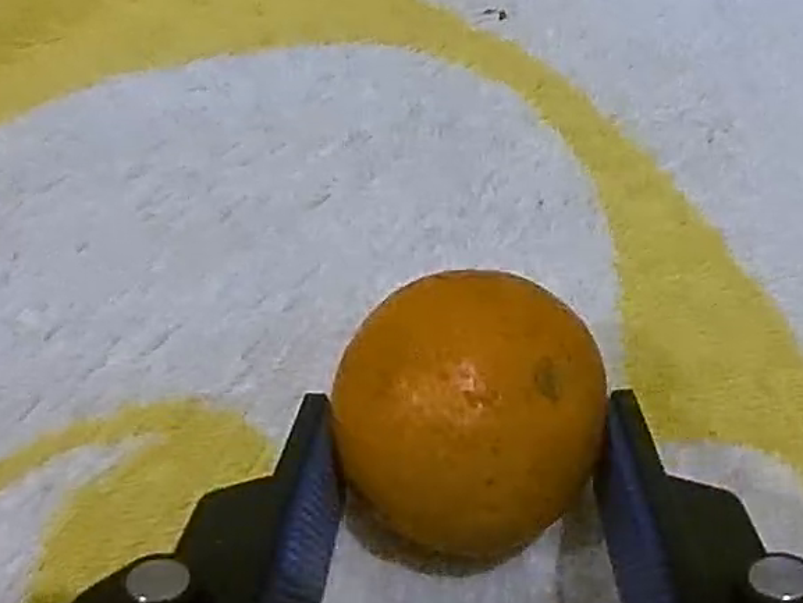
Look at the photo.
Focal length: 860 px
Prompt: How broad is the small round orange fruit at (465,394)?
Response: 1.4 inches

